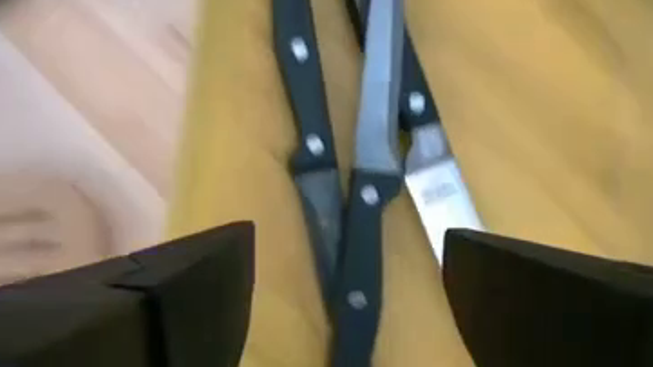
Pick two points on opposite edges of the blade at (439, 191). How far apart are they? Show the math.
Actual size ≈ 2.1 cm
Endpoints: (415, 202), (463, 182)
Apparent size = √((463 − 415)² + (202 − 182)²) = 52 px
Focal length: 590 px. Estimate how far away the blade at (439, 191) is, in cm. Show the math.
Depth = focal length × actual size / apparent size = 590 × 2.1 / 52 = 23.8 cm
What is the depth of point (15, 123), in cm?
24.4
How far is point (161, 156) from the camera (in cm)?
24.5
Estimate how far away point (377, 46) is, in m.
0.220
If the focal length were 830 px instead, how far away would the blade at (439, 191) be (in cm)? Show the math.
Depth = focal length × actual size / apparent size = 830 × 2.1 / 52 = 33.5 cm
